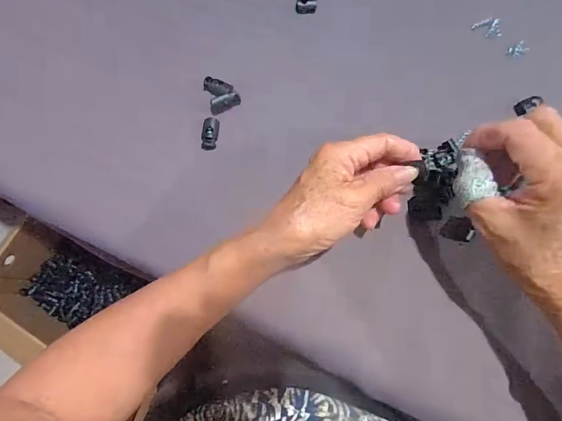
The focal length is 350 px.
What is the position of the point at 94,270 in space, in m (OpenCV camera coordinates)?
(-0.391, 0.125, 0.724)

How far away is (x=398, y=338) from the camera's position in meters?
0.29

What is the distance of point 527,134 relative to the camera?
0.22m

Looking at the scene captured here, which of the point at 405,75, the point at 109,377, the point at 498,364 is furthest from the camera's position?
the point at 405,75

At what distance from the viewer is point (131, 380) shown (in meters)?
0.25

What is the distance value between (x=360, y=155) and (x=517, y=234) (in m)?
0.11

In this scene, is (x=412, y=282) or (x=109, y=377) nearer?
(x=109, y=377)

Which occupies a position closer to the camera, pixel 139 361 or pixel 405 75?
pixel 139 361

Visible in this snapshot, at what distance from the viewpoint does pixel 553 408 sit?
274mm

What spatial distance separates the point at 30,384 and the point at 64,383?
0.03m

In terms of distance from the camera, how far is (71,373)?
241 millimetres

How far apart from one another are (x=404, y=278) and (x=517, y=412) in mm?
126

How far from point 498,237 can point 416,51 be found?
647 mm

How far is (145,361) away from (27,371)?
87 millimetres

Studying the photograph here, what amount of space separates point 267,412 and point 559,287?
0.23m

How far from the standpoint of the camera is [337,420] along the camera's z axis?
0.939 ft

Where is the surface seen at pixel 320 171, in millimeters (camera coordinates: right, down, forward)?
(28, -27, 248)

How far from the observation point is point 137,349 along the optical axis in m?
0.25

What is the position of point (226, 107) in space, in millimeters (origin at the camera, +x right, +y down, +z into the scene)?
(-52, -99, 337)

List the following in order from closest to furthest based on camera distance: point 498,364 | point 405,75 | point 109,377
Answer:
point 109,377, point 498,364, point 405,75

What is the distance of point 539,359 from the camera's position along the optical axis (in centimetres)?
28.0

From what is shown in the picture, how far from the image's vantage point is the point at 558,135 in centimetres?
21.7

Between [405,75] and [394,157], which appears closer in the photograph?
[394,157]
